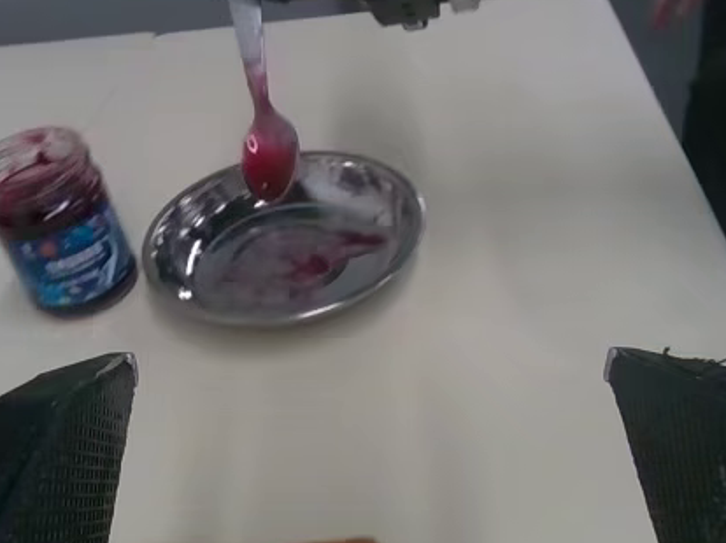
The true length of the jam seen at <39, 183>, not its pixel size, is 88 mm.
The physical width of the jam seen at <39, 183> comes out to 50 mm.
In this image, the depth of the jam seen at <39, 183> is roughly 297 mm.
